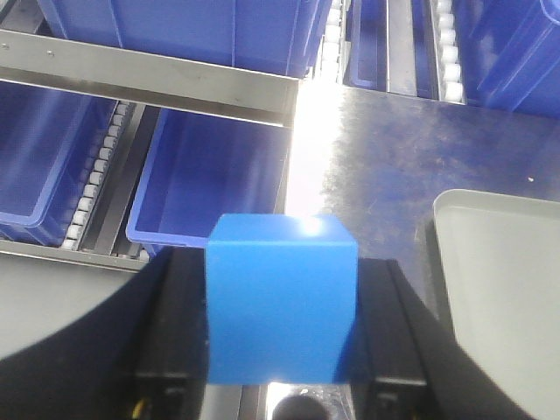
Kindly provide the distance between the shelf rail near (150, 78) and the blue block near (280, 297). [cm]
51.4
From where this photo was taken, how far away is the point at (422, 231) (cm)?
39.1
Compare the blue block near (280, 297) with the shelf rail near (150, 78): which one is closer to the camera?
blue block
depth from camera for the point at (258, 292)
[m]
0.092
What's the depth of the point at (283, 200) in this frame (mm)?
408
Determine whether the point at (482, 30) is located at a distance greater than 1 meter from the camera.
no
